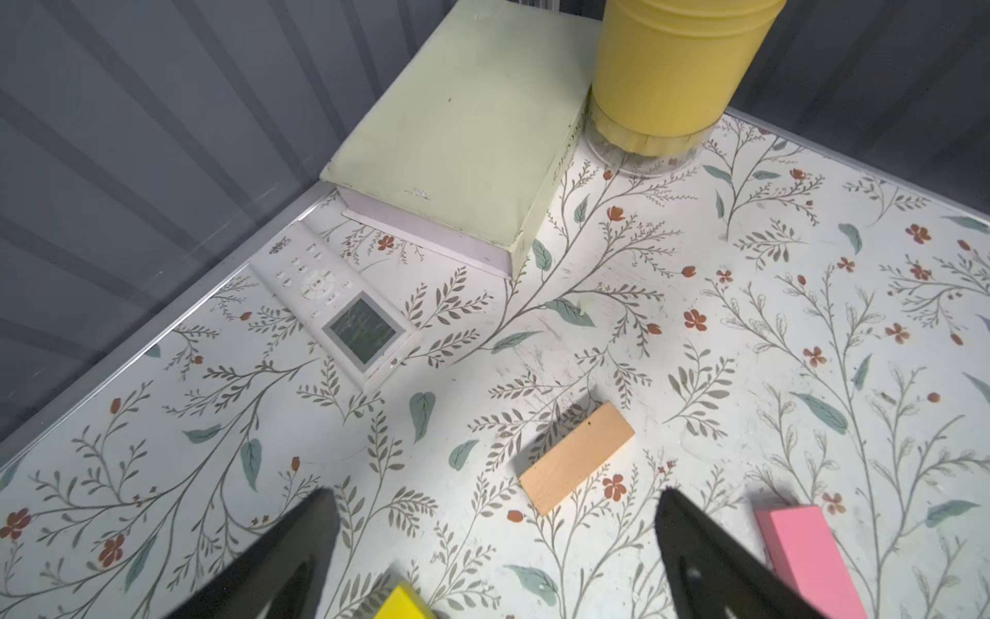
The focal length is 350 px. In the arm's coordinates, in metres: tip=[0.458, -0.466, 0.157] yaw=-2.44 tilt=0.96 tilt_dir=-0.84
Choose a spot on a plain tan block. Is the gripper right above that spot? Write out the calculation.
Plain tan block: pixel (596, 439)
Going straight down, the gripper lands at: (506, 505)
Error right in the picture ~ 0.057 m
Error up in the picture ~ 0.034 m
Picture right, in the arm's axes = (cos(yaw), sin(yaw)) = (cos(-2.44), sin(-2.44)) = (-0.764, -0.645)
Picture up, in the arm's axes = (-sin(yaw), cos(yaw)) = (0.645, -0.764)
Move = error right * picture right + error up * picture up = 0.057 * (-0.764, -0.645) + 0.034 * (0.645, -0.764) = (-0.022, -0.063) m
New position = tip + move = (0.458, -0.466) + (-0.022, -0.063) = (0.436, -0.529) m
Distance to move = sqrt((-0.022)**2 + (-0.063)**2) = 0.067 m
Lined up (within 0.02 m)? 0.067 >= 0.02, so no
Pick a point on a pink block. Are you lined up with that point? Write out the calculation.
Pink block: pixel (809, 564)
Going straight down, the gripper lands at: (506, 505)
Error right in the picture ~ 0.163 m
Error up in the picture ~ -0.027 m
Picture right, in the arm's axes = (cos(yaw), sin(yaw)) = (cos(-2.44), sin(-2.44)) = (-0.764, -0.645)
Picture up, in the arm's axes = (-sin(yaw), cos(yaw)) = (0.645, -0.764)
Move = error right * picture right + error up * picture up = 0.163 * (-0.764, -0.645) + (-0.027) * (0.645, -0.764) = (-0.142, -0.085) m
New position = tip + move = (0.458, -0.466) + (-0.142, -0.085) = (0.316, -0.551) m
Distance to move = sqrt((-0.142)**2 + (-0.085)**2) = 0.165 m
Lined up (within 0.02 m)? 0.165 >= 0.02, so no
